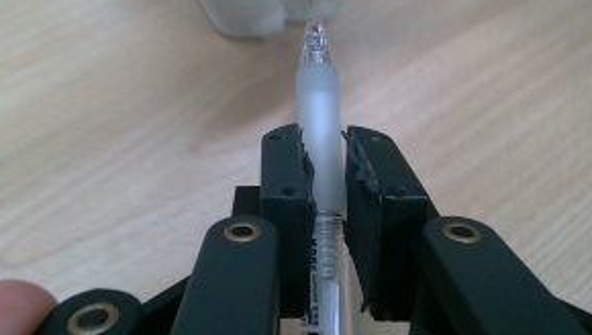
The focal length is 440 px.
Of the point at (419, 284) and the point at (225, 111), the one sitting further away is the point at (225, 111).
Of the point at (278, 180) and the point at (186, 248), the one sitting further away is the point at (186, 248).
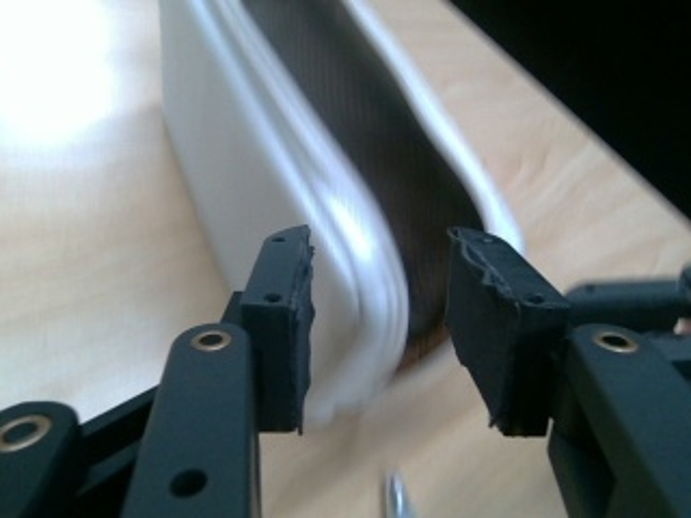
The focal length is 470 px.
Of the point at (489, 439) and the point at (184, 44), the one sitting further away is the point at (489, 439).
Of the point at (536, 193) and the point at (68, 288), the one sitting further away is the point at (536, 193).
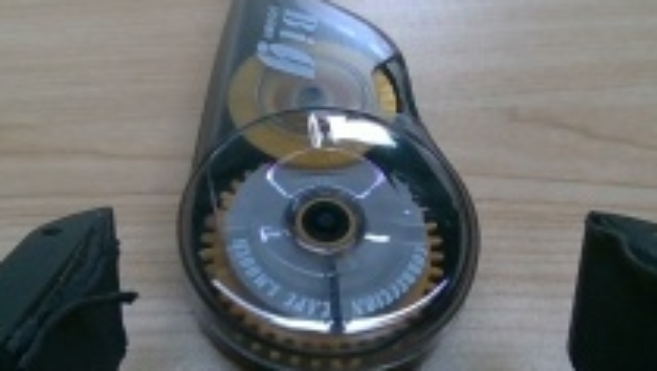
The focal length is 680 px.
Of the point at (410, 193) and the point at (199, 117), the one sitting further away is the point at (199, 117).
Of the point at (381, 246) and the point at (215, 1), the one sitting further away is the point at (215, 1).
